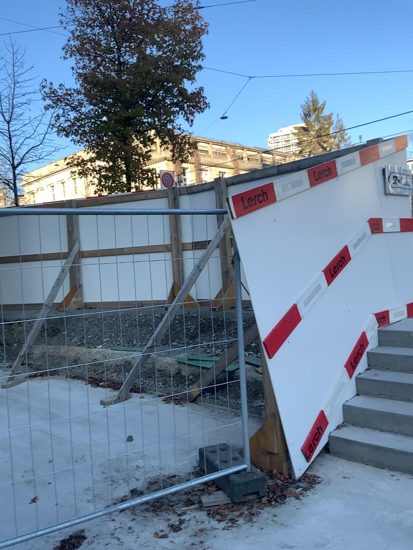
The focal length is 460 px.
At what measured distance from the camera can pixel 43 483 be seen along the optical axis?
3.53 meters

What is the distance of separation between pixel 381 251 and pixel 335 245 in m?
0.86

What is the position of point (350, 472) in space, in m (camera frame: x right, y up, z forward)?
(1.08, -1.51, 3.40)

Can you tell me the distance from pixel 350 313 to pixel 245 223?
1800 millimetres

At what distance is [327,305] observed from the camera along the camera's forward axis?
4.00m

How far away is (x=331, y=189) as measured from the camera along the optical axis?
4113 mm

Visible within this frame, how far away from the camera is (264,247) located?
3.31 m

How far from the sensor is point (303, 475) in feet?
10.9

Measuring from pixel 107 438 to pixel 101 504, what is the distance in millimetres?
1211

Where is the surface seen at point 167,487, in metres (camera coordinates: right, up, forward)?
(-0.25, -1.43, 2.98)

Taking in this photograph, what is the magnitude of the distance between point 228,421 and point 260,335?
1840 millimetres

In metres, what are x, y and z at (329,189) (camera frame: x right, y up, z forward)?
(1.10, 0.71, 4.08)

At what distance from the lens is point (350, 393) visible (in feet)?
13.3

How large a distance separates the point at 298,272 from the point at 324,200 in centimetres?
80

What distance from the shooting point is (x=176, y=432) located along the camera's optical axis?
443 centimetres

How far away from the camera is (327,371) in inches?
156

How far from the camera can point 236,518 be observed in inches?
114

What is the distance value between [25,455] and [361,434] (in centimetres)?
286
